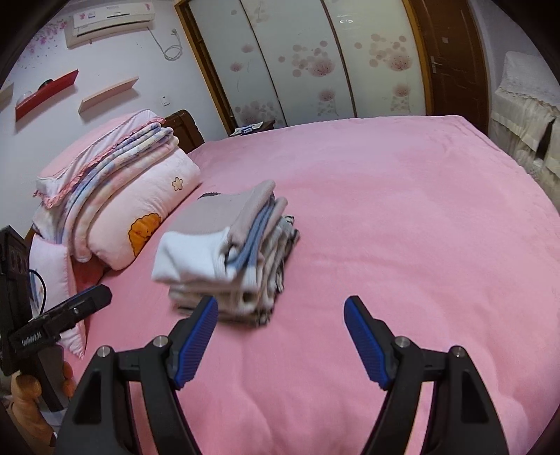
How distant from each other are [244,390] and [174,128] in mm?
1782

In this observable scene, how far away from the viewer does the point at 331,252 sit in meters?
0.439

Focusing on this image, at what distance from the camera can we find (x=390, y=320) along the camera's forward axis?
0.291 meters

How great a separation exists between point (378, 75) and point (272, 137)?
116.7 centimetres

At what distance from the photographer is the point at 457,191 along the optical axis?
432mm

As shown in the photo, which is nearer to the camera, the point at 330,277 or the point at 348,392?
the point at 348,392

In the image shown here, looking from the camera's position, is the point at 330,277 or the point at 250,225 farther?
the point at 330,277

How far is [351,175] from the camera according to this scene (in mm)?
639

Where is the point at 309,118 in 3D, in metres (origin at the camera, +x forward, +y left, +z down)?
(1.824, -0.277, -1.192)

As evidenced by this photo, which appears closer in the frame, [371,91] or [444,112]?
[371,91]

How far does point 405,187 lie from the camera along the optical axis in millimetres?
514

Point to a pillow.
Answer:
(139, 217)

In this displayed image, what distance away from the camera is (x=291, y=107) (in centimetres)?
180.0

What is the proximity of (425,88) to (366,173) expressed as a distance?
159.3cm

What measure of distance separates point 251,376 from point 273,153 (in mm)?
978

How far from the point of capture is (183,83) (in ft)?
4.806

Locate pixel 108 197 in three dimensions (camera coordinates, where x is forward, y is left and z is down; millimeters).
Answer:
(570, 614, -157)

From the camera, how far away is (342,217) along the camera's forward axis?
508 millimetres
